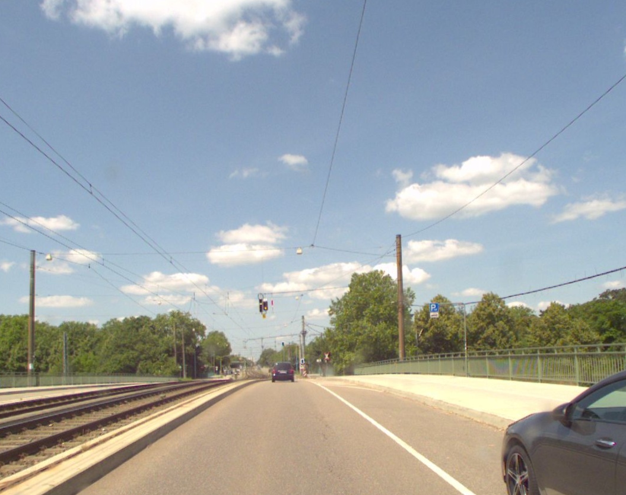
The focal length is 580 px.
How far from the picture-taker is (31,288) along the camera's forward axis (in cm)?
4702

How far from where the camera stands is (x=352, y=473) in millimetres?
6920

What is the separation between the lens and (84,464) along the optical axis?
6.50 metres

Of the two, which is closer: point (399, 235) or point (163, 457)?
point (163, 457)

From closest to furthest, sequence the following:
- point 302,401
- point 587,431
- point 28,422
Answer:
point 587,431 < point 28,422 < point 302,401

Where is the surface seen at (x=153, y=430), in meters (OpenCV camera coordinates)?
(-2.88, 3.21, 9.83)

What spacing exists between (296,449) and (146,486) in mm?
3056

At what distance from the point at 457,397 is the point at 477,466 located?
8819mm

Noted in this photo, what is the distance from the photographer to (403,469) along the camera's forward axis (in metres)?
7.10

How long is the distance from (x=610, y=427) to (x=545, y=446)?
934 millimetres

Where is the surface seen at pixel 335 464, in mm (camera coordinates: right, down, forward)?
(304, 2886, 7481)

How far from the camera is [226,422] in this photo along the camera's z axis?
12.6 meters

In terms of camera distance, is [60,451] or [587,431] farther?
[60,451]

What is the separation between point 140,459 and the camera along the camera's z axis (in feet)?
26.1

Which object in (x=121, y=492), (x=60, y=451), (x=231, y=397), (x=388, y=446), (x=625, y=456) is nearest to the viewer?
(x=625, y=456)

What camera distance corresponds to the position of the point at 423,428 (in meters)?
11.1

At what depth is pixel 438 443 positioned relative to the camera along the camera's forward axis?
9.21 metres

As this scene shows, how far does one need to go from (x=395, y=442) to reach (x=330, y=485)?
337 cm

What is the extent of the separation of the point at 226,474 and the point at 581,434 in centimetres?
440

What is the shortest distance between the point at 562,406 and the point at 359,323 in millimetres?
71548

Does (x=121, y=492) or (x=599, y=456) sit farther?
(x=121, y=492)

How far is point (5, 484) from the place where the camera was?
5.57 meters

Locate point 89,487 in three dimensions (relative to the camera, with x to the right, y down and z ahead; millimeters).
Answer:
(-2574, 2691, 6120)
